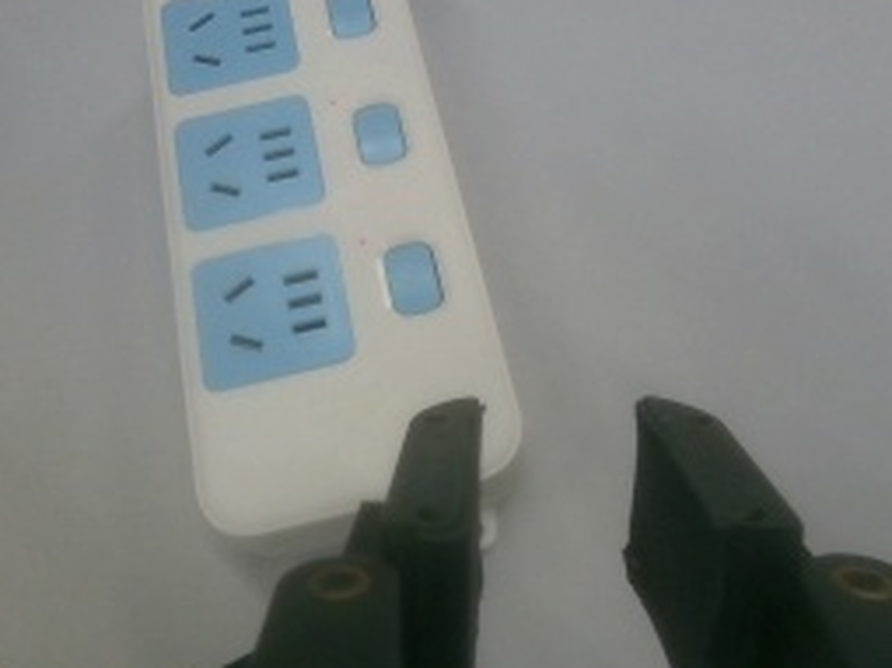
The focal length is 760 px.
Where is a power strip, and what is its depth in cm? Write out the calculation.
Pixel: (330, 295)
Opposite edges: (174, 276), (469, 239)
Apparent span = √((469 − 174)² + (276 − 239)²) = 297 px
Real span ≈ 6.9 cm
Distance = focal length × real span / apparent span = 760 × 6.9 / 297 = 17.7 cm
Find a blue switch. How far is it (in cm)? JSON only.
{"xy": [414, 278], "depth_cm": 17.4}
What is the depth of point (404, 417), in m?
0.163
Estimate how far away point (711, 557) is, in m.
0.075
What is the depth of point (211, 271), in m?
0.176
